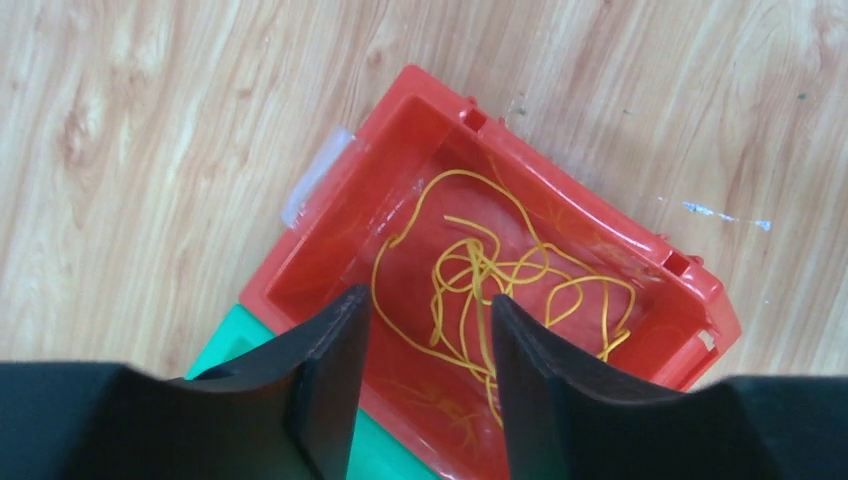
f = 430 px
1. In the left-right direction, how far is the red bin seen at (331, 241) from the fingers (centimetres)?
Left by 4.5 centimetres.
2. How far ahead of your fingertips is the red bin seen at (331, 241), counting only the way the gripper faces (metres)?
Around 0.042 metres.
